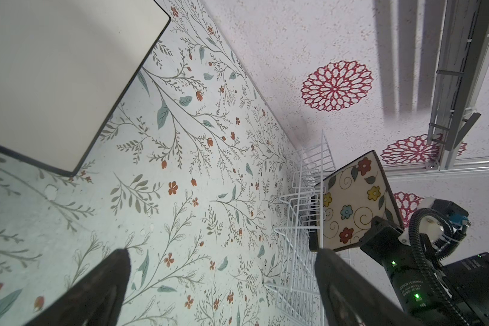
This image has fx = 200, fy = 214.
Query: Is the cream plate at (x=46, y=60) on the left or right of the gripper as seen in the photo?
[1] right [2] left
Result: 2
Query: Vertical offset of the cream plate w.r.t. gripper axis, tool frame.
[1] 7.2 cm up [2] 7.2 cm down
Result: 1
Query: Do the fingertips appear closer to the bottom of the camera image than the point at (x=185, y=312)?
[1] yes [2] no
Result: 2
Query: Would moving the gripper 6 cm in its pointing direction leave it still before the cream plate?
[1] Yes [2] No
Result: 1
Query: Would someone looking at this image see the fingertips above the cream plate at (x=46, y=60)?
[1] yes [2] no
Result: 2
